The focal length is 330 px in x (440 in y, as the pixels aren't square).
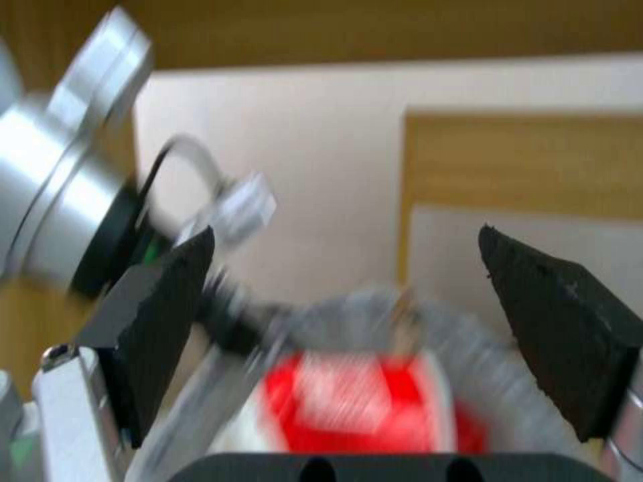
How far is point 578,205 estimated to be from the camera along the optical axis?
36.4 centimetres

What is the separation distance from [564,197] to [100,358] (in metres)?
0.44

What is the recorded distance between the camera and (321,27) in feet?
1.94

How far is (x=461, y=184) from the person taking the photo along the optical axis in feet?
1.29

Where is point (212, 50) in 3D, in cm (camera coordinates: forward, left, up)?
(64.6, 22.0, 28.2)

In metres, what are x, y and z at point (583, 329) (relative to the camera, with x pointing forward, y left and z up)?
(0.080, -0.065, -0.017)

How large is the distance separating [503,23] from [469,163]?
259 millimetres

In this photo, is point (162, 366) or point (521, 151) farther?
point (521, 151)

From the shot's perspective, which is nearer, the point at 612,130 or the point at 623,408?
the point at 623,408

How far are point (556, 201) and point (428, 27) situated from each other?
12.19 inches

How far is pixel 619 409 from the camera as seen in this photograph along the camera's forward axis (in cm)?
7.3

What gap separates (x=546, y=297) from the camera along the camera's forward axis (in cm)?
9.2

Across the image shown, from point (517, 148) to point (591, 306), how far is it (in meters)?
0.34

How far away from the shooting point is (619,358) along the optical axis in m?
0.07

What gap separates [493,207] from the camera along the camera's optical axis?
1.270 feet

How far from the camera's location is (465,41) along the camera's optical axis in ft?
1.76

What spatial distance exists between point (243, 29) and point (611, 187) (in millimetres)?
602

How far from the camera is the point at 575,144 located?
35.4 cm

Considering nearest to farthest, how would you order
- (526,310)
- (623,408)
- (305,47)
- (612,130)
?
(623,408), (526,310), (612,130), (305,47)

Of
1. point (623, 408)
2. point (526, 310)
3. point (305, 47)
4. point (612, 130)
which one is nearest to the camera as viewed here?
point (623, 408)

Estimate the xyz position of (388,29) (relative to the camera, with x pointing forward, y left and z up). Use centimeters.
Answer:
(56.4, -11.5, 27.4)

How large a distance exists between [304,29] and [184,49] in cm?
25.6
